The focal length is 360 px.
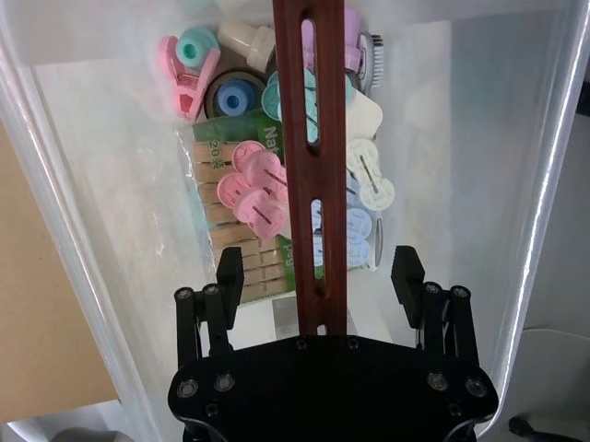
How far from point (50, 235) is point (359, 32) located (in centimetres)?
31.8

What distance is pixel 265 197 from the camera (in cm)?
23.1

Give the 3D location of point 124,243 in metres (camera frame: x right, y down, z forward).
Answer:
(-0.150, 0.020, 0.320)

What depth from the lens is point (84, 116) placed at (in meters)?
0.265

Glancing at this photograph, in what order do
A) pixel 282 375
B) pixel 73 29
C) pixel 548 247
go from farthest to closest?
pixel 548 247, pixel 73 29, pixel 282 375

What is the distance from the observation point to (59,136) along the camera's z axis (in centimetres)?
27.1

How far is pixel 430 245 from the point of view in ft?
1.031

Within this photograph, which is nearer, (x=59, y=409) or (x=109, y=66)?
(x=109, y=66)

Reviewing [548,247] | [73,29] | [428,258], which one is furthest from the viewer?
[548,247]

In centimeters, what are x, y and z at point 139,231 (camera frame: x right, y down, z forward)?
(-13.4, 0.9, 31.4)

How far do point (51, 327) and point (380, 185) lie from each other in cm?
36.7

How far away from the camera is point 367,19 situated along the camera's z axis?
23.2cm

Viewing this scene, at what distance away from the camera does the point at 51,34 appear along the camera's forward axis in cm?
23.8

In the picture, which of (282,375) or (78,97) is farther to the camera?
(78,97)

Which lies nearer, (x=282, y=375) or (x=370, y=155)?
(x=282, y=375)

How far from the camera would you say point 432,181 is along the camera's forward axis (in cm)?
28.6

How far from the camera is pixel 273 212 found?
0.238m

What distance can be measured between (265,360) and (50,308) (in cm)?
35.0

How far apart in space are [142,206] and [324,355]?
0.775 feet

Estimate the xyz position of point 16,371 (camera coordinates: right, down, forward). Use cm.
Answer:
(-30.7, 16.7, 39.7)

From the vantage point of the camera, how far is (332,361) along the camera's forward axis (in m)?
0.116

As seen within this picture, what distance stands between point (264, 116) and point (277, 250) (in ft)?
0.320
